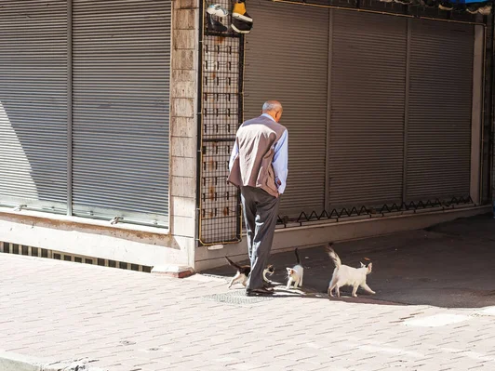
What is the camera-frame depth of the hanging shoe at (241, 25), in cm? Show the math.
Edge pixels: (230, 24), (251, 29)
True size across the view ≈ 24.9 cm
Size in the image = √((251 - 230)² + (29 - 24)²) = 22 px
Focal length ≈ 1030 px
Depth = focal length × true size / size in the image = 1030 × 24.9 / 22 = 1165.8 cm
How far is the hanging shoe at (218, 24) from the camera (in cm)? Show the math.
Edge pixels: (207, 20), (227, 31)
True size across the view ≈ 25.7 cm
Size in the image = √((227 - 207)² + (31 - 20)²) = 23 px
Depth = focal length × true size / size in the image = 1030 × 25.7 / 23 = 1150.9 cm
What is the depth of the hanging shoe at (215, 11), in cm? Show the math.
Edge pixels: (206, 8), (227, 14)
True size across the view ≈ 24.7 cm
Size in the image = √((227 - 206)² + (14 - 8)²) = 22 px
Depth = focal length × true size / size in the image = 1030 × 24.7 / 22 = 1156.4 cm
